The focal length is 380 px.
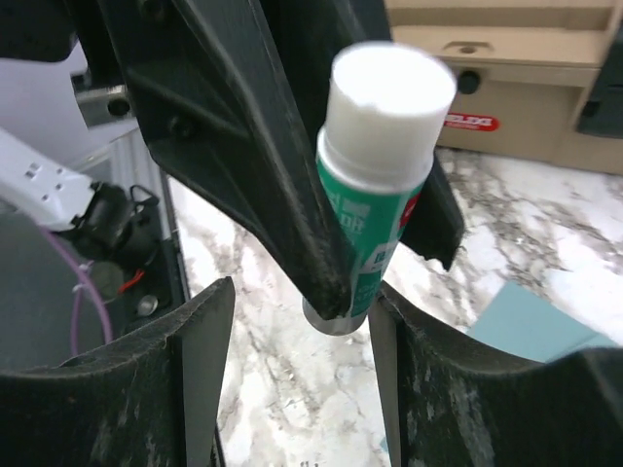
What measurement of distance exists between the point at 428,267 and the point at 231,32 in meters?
0.417

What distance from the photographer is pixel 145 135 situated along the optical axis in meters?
0.108

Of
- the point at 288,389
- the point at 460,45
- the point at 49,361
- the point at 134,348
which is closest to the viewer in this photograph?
the point at 134,348

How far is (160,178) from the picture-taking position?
0.646m

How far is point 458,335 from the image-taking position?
8.9 cm

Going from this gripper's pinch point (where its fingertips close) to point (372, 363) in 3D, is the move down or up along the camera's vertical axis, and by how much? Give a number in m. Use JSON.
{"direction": "down", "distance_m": 0.119}

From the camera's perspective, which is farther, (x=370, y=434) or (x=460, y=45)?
(x=370, y=434)

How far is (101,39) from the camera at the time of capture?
102 mm

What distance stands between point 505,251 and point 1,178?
53.2cm

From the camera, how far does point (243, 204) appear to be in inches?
3.53

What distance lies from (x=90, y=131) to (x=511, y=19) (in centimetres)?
69.7

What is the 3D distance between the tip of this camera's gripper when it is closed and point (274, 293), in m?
0.345

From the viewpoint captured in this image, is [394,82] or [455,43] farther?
[455,43]

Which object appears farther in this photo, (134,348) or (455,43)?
(455,43)

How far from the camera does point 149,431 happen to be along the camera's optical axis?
74 millimetres

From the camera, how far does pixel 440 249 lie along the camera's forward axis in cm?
7.7

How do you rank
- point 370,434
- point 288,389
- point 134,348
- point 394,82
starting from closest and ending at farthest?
point 394,82 → point 134,348 → point 370,434 → point 288,389

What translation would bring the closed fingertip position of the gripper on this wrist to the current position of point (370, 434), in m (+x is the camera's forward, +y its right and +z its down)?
(0.235, 0.062, 0.181)

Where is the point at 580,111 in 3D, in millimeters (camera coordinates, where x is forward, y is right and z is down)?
(341, 241, -113)

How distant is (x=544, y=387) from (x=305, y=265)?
3.9cm

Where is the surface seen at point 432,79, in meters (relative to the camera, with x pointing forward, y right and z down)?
(0.052, 0.016, -0.021)

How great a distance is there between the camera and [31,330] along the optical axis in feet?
1.872

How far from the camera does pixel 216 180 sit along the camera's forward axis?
0.098m

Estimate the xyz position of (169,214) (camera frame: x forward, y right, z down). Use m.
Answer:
(0.600, -0.228, -0.034)

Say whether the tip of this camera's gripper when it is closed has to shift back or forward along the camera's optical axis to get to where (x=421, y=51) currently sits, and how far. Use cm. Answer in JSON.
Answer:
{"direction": "forward", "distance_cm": 20.6}

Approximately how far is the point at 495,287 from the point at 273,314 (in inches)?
10.24

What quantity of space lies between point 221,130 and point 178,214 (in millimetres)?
554
